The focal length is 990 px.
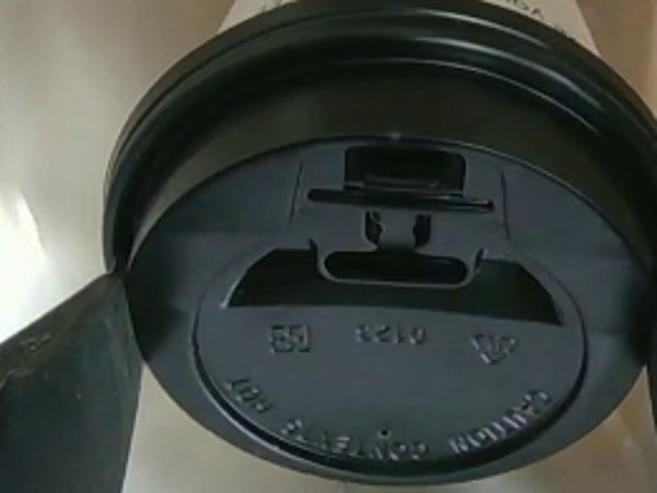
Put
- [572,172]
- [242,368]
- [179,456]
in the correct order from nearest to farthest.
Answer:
1. [572,172]
2. [242,368]
3. [179,456]

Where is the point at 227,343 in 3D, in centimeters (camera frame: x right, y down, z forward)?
(-1.4, 1.3, 14.1)

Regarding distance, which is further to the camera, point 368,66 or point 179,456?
point 179,456

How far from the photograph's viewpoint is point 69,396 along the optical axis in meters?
0.117

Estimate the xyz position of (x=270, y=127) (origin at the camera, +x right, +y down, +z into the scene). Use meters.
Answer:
(-0.007, -0.015, 0.125)

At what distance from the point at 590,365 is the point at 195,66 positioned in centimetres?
6.8

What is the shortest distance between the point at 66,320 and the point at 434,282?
0.148 feet

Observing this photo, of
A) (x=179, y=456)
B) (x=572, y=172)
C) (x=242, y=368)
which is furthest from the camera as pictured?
(x=179, y=456)

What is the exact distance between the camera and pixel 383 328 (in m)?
0.135

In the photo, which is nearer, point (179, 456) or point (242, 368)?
point (242, 368)

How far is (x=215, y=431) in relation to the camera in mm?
154

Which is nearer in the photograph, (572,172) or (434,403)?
(572,172)

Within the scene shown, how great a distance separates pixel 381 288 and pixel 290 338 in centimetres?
1.6

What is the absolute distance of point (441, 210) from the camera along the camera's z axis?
0.397 feet

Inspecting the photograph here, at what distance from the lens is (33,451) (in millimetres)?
107

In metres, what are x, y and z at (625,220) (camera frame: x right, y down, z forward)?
(0.038, -0.003, 0.123)

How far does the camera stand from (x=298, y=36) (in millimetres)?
129

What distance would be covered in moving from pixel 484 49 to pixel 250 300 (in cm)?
4.6

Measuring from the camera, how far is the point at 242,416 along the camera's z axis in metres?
0.152

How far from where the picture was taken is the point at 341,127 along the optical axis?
0.121 meters

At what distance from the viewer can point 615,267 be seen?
124mm

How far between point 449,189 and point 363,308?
0.069 feet
